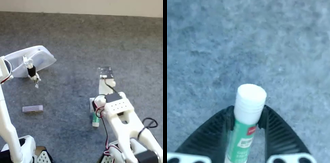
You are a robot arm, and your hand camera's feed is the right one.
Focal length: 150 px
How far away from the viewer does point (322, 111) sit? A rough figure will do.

Close to 13 cm.

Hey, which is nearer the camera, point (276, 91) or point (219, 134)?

point (219, 134)

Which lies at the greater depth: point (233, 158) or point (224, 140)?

My answer is point (233, 158).

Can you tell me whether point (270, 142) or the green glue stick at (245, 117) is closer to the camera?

Point (270, 142) is closest.

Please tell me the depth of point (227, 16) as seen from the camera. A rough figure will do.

It's roughly 12 cm from the lens.

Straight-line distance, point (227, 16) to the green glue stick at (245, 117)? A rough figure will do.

Approximately 8 cm.

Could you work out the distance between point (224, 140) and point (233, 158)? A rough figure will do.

Roughly 4 cm in a straight line.

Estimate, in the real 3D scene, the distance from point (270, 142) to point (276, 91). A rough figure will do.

5 cm

